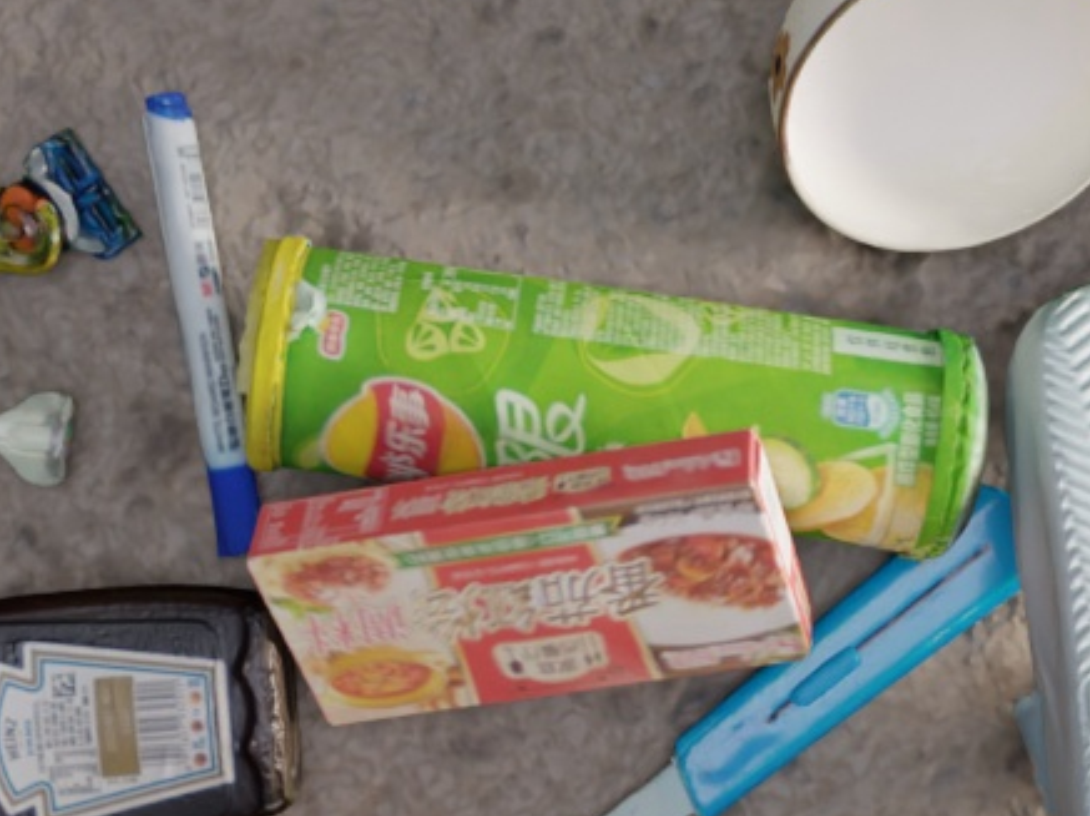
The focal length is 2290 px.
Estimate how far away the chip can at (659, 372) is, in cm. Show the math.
Opposite edges: (242, 348), (986, 448)
Actual size across the view ≈ 22.6 cm
Size in the image = √((986 - 242)² + (448 - 348)²) = 751 px
Depth = focal length × actual size / size in the image = 2290 × 22.6 / 751 = 68.9 cm
